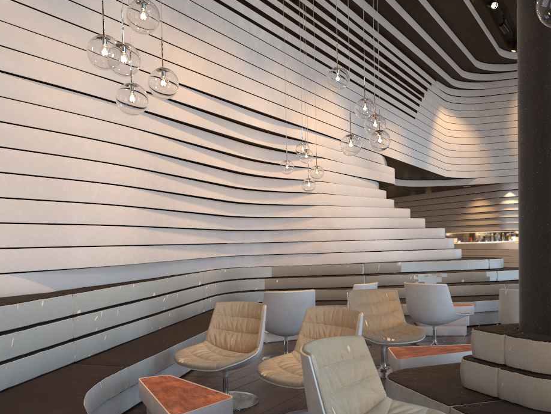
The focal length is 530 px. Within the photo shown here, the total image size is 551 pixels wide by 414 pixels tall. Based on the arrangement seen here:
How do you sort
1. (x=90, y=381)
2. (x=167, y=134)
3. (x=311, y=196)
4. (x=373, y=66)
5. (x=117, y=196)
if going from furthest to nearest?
1. (x=373, y=66)
2. (x=311, y=196)
3. (x=167, y=134)
4. (x=117, y=196)
5. (x=90, y=381)

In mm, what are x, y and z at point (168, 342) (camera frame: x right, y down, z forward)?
(-976, 1226, 4707)

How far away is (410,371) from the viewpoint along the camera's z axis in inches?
139

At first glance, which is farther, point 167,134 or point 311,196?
point 311,196

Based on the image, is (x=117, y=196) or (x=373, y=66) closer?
(x=117, y=196)

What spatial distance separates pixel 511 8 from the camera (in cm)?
1143

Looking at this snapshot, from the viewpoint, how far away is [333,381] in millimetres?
2549

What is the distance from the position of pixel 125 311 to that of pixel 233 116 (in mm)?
2713

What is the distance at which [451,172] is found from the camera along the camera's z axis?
566 inches

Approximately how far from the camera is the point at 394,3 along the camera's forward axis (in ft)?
32.8

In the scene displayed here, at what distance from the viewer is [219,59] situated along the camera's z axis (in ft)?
19.9

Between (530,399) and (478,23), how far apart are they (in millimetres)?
10659

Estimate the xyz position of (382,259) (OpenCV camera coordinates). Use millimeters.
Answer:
(1685, 832, 8306)

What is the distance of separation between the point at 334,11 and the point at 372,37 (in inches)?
68.2

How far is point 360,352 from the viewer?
2685mm

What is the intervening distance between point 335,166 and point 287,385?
557 centimetres

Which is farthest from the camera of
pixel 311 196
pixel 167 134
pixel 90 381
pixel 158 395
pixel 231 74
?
pixel 311 196

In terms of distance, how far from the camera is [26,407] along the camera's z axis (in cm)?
282

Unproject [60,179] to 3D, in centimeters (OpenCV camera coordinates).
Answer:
(-170, -22, 420)

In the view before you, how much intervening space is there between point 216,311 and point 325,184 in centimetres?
412

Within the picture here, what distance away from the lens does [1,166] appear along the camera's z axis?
12.4 ft

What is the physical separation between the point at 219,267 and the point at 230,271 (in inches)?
8.4

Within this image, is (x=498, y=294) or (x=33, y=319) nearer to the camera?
(x=33, y=319)
